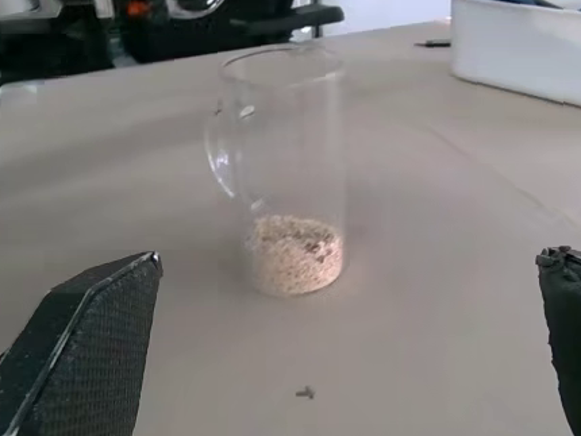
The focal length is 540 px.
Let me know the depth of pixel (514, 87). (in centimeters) 48.8 centimeters.
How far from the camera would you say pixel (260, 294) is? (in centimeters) 27.1 centimeters.
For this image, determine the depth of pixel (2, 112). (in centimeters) 54.1 centimeters.
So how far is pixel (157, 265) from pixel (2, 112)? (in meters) 0.525 meters.
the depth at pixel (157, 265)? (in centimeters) 10.3 centimeters.
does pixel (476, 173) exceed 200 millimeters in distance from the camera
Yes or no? Yes.
